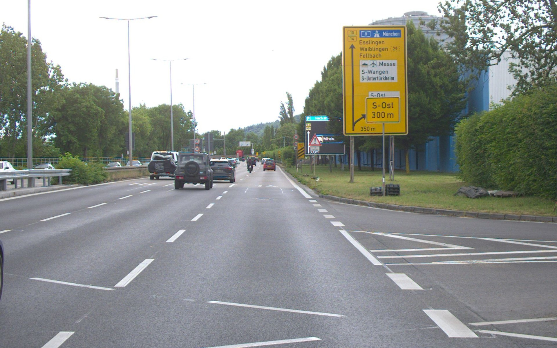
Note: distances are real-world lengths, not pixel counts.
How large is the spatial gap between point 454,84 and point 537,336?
62714 millimetres

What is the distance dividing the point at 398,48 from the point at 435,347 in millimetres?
42809

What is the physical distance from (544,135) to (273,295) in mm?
20194

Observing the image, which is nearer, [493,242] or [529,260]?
[529,260]

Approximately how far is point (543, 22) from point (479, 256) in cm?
3119

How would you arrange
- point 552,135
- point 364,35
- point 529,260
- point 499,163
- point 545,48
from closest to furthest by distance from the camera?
point 529,260
point 552,135
point 499,163
point 545,48
point 364,35

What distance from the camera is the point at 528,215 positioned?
966 inches

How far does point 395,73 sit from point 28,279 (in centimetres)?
3967

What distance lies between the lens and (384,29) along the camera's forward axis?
50193 millimetres

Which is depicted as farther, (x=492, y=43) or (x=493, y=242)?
(x=492, y=43)

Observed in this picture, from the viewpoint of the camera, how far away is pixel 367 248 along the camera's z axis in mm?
16791

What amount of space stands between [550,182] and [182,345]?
23170 mm

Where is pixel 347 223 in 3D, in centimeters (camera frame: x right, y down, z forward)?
(164, 121, 2305)

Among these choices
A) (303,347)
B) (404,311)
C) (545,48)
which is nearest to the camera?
(303,347)

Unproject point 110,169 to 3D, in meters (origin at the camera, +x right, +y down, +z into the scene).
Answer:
(-9.00, -0.05, 53.72)

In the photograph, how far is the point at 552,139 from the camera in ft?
94.3

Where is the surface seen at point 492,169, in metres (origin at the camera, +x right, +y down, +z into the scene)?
(8.30, -0.03, 38.30)

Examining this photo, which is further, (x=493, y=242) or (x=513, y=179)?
(x=513, y=179)

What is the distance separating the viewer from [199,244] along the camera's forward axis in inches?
673

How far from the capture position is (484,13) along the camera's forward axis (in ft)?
132

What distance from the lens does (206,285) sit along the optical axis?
39.4 ft

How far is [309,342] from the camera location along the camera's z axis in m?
8.52

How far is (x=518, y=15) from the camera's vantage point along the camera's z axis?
124ft
